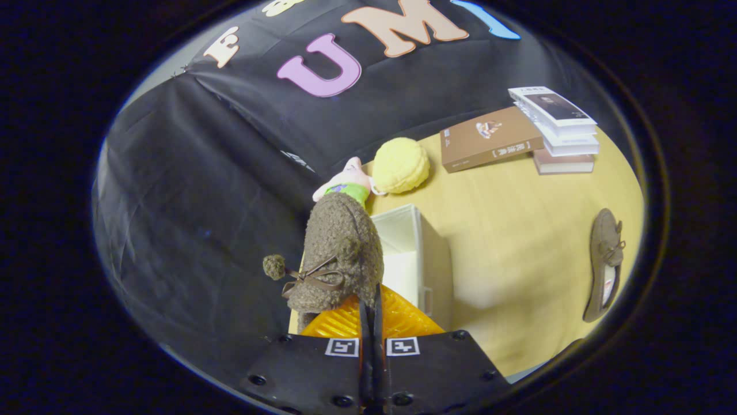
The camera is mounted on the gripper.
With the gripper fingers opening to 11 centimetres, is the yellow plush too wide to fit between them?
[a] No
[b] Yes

[b] Yes

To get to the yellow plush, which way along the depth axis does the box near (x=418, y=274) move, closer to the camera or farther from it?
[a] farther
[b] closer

[a] farther

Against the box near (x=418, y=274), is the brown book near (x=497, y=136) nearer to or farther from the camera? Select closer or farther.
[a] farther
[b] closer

[a] farther

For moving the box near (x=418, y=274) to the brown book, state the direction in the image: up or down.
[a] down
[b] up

[b] up

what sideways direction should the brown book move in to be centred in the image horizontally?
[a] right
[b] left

[b] left

